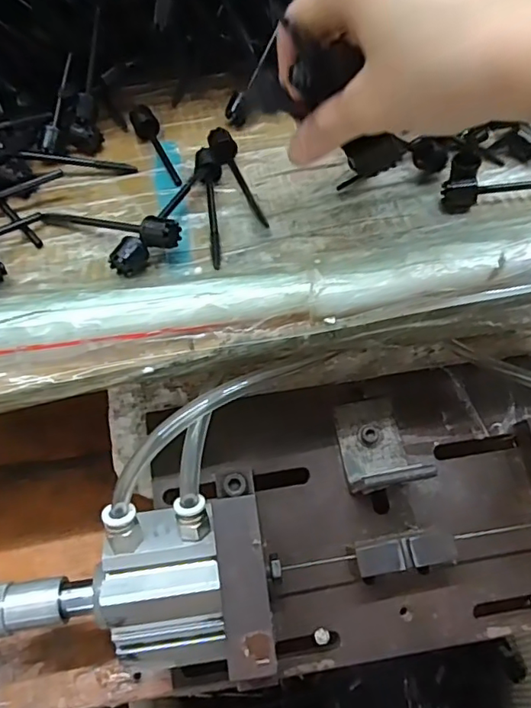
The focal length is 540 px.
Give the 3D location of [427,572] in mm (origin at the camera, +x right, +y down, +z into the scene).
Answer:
(87, 118, 293)

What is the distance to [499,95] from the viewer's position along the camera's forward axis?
0.175m

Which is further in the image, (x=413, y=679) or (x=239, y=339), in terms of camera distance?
(x=413, y=679)

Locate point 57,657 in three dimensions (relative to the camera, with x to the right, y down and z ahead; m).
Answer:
(-0.114, 0.167, 0.299)

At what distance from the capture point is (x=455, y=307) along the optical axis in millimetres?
254

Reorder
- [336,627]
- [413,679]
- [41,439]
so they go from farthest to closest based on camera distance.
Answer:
[413,679] > [41,439] > [336,627]

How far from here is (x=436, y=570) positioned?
294 millimetres

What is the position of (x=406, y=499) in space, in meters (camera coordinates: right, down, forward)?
(0.078, 0.080, 0.301)

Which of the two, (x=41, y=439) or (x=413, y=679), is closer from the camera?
(x=41, y=439)

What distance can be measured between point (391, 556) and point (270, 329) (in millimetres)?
127

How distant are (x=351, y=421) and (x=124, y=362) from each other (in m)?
0.135

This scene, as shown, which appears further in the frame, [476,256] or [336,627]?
[336,627]

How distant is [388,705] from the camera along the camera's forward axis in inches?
17.14

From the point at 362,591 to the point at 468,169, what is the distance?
23.3 cm

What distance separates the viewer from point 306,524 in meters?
0.300

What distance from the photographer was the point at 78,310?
0.240 m

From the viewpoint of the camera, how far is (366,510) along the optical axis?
0.990 ft

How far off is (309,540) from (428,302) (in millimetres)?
143

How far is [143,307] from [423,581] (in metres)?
0.206

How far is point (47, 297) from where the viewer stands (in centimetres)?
24.8

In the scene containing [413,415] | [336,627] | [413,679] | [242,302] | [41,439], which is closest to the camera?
[242,302]

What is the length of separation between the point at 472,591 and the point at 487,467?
0.067 m

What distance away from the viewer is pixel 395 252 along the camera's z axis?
260 mm
